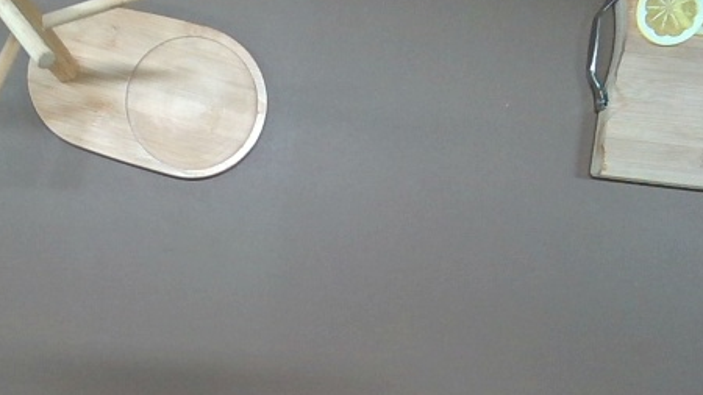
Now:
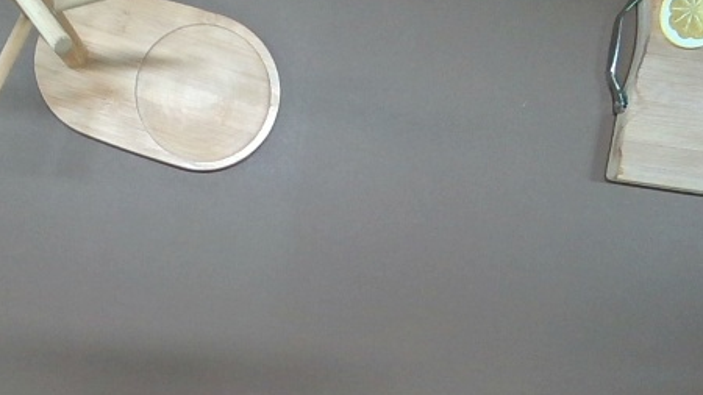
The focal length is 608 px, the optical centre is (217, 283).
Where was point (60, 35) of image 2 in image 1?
[43, 51]
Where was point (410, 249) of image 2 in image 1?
[399, 249]
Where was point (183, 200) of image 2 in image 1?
[175, 207]
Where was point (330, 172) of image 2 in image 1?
[318, 176]
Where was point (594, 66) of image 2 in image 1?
[574, 65]
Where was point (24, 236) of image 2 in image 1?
[21, 247]
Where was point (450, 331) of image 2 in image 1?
[442, 329]
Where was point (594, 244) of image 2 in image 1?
[581, 239]
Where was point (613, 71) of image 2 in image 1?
[592, 69]
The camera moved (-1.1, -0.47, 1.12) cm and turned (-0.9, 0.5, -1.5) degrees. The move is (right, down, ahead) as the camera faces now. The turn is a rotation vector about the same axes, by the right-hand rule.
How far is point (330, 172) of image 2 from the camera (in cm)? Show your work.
Same point in image 1: (318, 176)
Lens distortion: small
With the camera's turn undone = (318, 176) rotated by (0.9, -0.5, 1.5) degrees = (316, 169)
Parallax in x = 316 − 330 = -14 px
Pixels from centre = 316 − 217 = 99 px
Depth = (focal length × move right − pixels from centre × move ahead) ÷ parallax = (608 × (-1.1) − 99 × 1.12) ÷ (-14) = (-668.8 − 110.88) ÷ (-14) = -779.68 ÷ (-14) = 55.7 cm
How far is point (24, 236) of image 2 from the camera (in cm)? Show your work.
Same point in image 1: (21, 247)
Lens distortion: small
With the camera's turn undone = (21, 247) rotated by (0.9, -0.5, 1.5) degrees = (16, 232)
Parallax in x = 16 − 24 = -8 px, too small to triangulate
Estimated depth ≈ 55.0 cm
